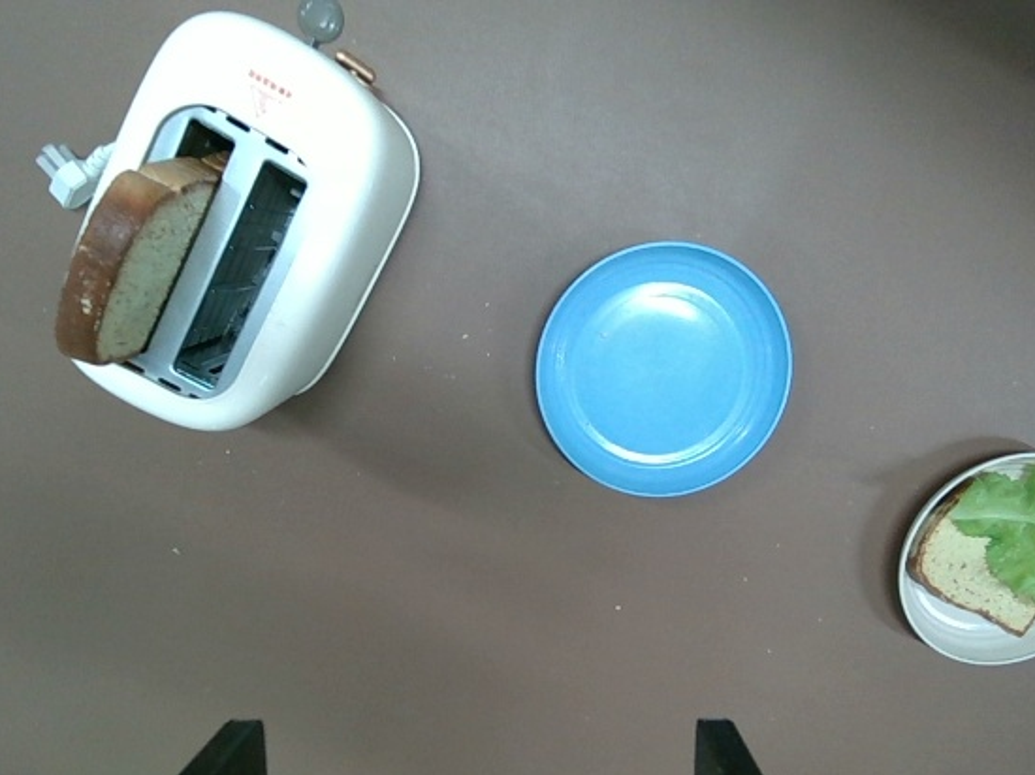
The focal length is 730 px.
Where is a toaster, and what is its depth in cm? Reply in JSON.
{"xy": [311, 205], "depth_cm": 38.9}
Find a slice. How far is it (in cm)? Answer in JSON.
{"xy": [149, 215], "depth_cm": 32.7}
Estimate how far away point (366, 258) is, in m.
0.459
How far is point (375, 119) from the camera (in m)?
0.389
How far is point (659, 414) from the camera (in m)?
0.588
